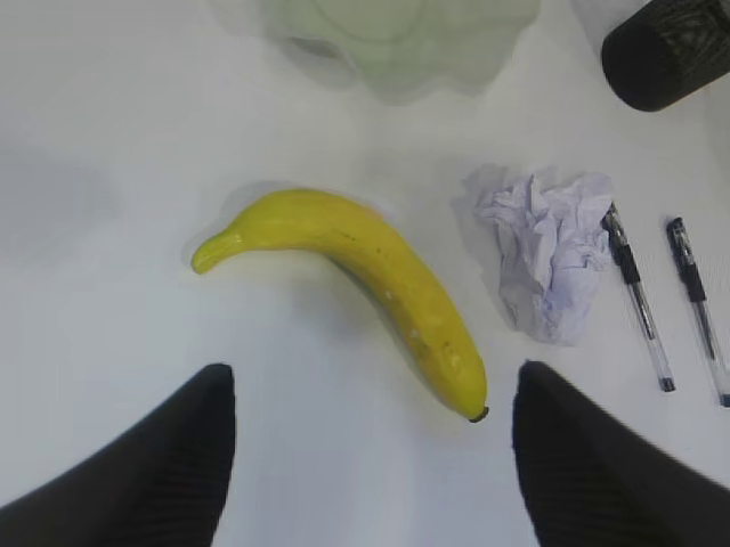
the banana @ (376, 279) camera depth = 32 cm
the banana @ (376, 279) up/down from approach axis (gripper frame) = 6 cm down
